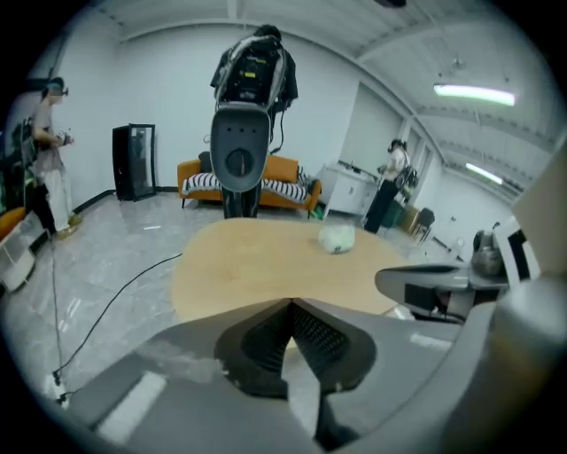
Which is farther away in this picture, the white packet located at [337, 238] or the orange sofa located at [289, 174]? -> I think the orange sofa.
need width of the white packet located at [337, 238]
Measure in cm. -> Somewhere near 11.6 centimeters.
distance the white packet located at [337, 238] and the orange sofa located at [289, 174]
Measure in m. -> The distance is about 1.626 meters.
